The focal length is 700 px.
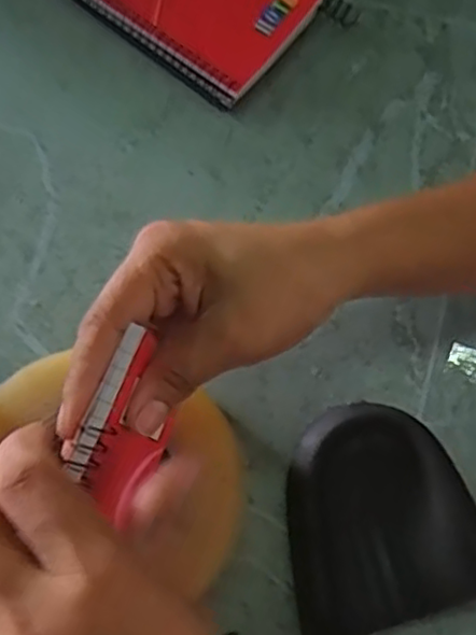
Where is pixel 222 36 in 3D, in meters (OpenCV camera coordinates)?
(-0.007, -0.155, 0.408)

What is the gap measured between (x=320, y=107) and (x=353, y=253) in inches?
6.45

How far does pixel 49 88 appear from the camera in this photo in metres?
0.436

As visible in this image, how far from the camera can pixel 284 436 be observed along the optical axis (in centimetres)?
36.2

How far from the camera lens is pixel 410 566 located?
0.320 metres

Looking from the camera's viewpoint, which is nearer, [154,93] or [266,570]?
[266,570]

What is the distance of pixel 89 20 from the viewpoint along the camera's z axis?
44.5 cm

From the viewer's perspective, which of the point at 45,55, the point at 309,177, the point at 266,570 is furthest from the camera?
the point at 45,55

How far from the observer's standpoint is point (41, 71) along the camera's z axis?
43.9 cm

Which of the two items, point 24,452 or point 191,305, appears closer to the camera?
point 24,452

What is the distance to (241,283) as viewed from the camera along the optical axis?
0.848ft

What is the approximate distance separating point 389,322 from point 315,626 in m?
0.160

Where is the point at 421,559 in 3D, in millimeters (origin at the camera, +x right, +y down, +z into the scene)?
(87, 115, 319)

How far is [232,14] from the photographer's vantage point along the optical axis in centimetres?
41.3

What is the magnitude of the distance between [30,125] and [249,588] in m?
0.286

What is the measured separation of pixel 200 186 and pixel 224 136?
0.108 ft

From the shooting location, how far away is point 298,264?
0.263m

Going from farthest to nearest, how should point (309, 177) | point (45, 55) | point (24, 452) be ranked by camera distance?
point (45, 55), point (309, 177), point (24, 452)

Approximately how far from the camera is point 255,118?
0.415 metres

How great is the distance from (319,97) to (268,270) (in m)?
0.194

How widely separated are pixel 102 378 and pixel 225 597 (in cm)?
15.5

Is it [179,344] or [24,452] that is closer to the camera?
[24,452]

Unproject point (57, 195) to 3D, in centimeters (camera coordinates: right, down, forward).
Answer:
(-9.9, -6.7, 41.4)
